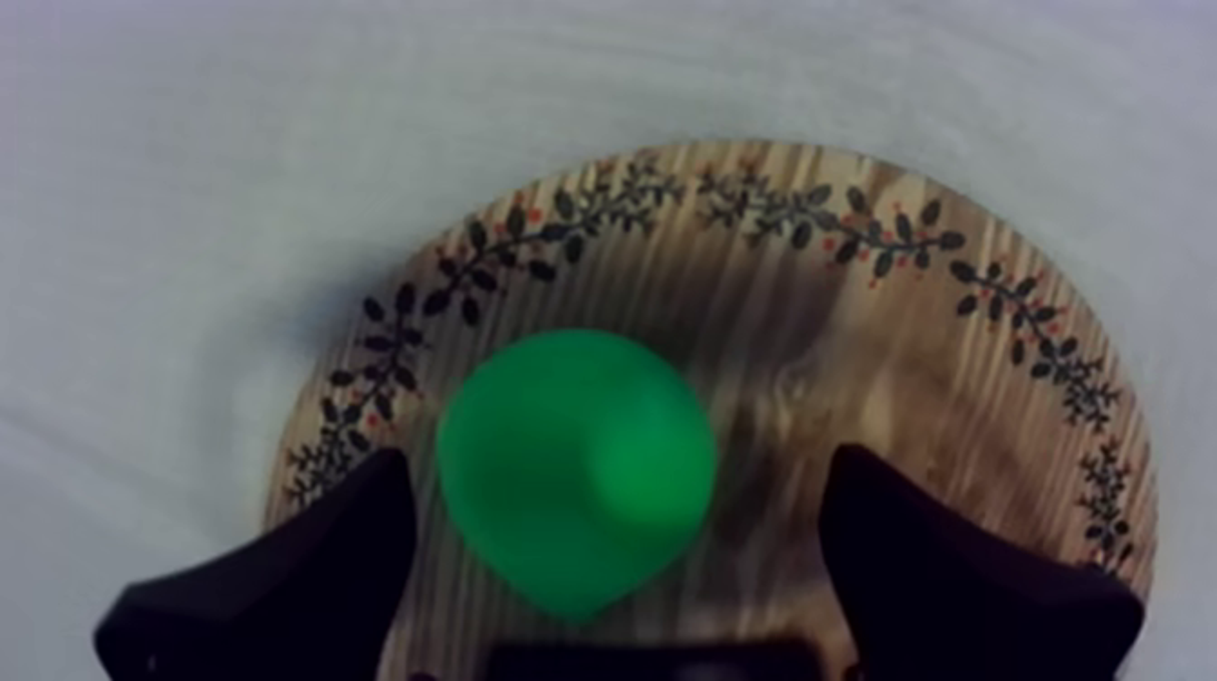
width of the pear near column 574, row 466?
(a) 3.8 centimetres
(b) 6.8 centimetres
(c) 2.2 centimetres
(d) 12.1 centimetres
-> (b) 6.8 centimetres
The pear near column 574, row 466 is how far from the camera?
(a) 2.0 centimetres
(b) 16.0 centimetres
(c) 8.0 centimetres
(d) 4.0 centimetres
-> (b) 16.0 centimetres
